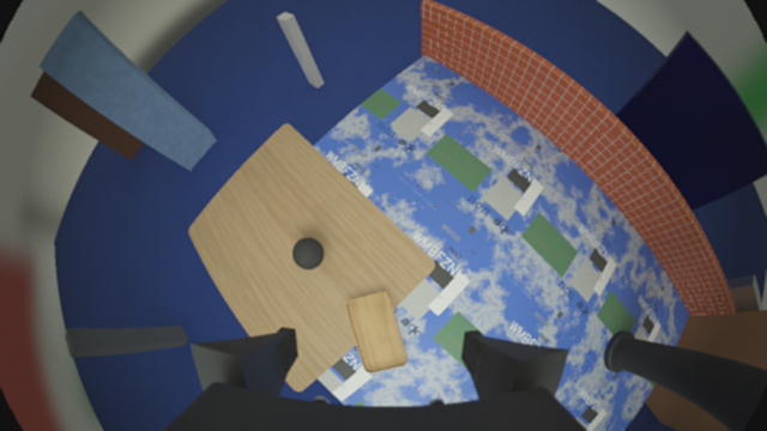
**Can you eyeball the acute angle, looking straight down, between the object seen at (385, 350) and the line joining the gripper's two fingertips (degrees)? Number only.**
73

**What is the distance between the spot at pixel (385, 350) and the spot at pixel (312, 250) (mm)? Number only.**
210

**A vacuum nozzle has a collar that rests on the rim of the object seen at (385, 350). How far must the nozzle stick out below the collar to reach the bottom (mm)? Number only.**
9

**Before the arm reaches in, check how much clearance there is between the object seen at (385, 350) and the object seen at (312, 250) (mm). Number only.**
78

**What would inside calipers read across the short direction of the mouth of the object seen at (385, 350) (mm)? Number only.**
73

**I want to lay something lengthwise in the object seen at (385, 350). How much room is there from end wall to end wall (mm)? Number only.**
132

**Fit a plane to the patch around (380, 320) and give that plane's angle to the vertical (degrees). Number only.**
90

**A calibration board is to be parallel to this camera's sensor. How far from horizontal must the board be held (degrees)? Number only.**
16

